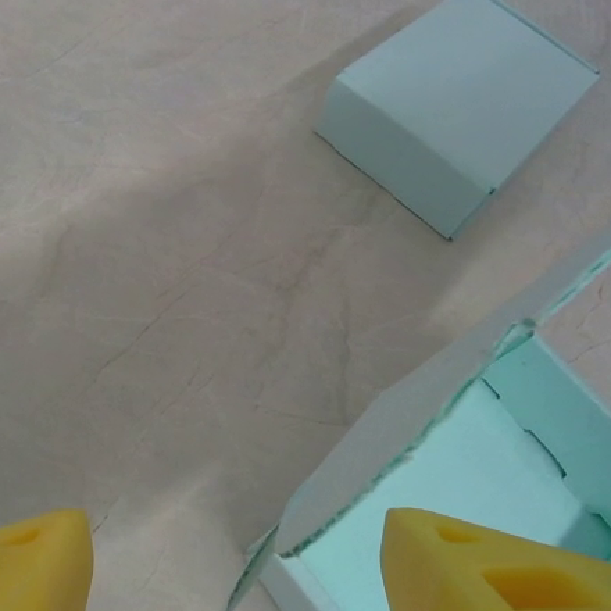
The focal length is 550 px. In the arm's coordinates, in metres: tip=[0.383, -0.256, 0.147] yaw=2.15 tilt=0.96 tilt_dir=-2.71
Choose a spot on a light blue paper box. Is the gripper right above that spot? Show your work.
Light blue paper box: at (449, 104)
Going straight down, the gripper lands at: (167, 584)
Offset right in the picture ≈ 0.134 m
Offset up in the picture ≈ 0.231 m
Picture right, in the arm's axes = (cos(yaw), sin(yaw)) = (cos(2.15), sin(2.15)) = (-0.547, 0.837)
Picture up, in the arm's axes = (-sin(yaw), cos(yaw)) = (-0.837, -0.547)
Move = offset right * picture right + offset up * picture up = 0.134 * (-0.547, 0.837) + 0.231 * (-0.837, -0.547) = (-0.267, -0.014) m
New position = tip + move = (0.383, -0.256) + (-0.267, -0.014) = (0.116, -0.270) m
Distance to move = sqrt((-0.267)^2 + (-0.014)^2) = 0.267 m
Lined up (within 0.02 m)? 0.267 >= 0.02, so no
